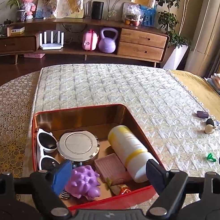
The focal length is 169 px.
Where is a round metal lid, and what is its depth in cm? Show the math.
Position in the image: (78, 145)
Endpoints: (57, 149), (98, 144)
Size in pixels = √((98 − 57)² + (149 − 144)²) = 41 px
Physical size ≈ 7.0 cm
Distance = focal length × physical size / size in pixels = 169 × 7.0 / 41 = 28.9 cm
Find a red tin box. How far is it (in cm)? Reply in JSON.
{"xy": [111, 201], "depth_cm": 19.0}
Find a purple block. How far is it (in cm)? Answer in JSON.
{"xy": [202, 114], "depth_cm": 45.2}
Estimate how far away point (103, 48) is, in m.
1.58
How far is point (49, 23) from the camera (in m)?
1.39
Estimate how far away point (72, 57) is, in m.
1.77
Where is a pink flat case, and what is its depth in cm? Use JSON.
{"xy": [111, 168], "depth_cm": 27.6}
